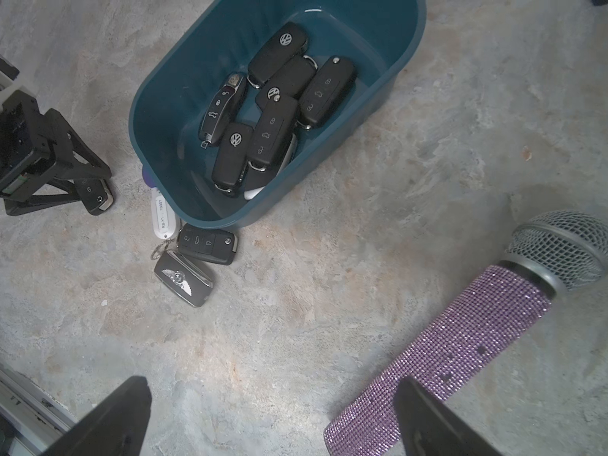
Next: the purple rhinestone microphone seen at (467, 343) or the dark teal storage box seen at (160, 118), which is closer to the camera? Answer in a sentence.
Comparing the purple rhinestone microphone seen at (467, 343) with the dark teal storage box seen at (160, 118), the nearer to the camera is the purple rhinestone microphone.
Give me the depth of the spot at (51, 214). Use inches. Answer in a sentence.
The distance from the camera to the spot at (51, 214) is 12.4 in.
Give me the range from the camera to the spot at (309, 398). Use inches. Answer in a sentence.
From where the picture was taken, the spot at (309, 398) is about 9.3 in away.
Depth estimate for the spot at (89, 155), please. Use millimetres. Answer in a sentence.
The camera sees the spot at (89, 155) at a depth of 279 mm.
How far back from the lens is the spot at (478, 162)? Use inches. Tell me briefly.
The spot at (478, 162) sits 9.8 in from the camera.
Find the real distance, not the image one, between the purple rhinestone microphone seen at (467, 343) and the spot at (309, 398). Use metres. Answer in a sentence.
From the purple rhinestone microphone seen at (467, 343) to the spot at (309, 398) it is 0.139 m.
